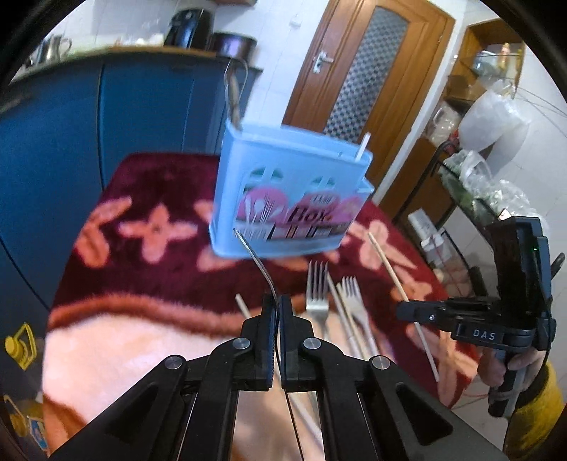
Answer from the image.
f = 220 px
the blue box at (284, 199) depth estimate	21.2 cm.
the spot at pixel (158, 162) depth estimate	35.3 cm.
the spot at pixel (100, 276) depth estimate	16.6 cm.
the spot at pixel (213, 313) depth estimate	18.5 cm.
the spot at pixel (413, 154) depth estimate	118.5 cm.
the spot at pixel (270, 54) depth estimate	110.5 cm.
